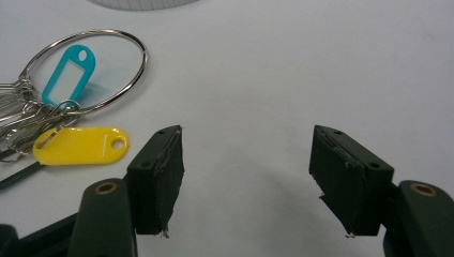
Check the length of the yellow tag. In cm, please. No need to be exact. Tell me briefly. Somewhere around 5 cm.
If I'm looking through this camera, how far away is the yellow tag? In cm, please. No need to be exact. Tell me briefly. About 13 cm.
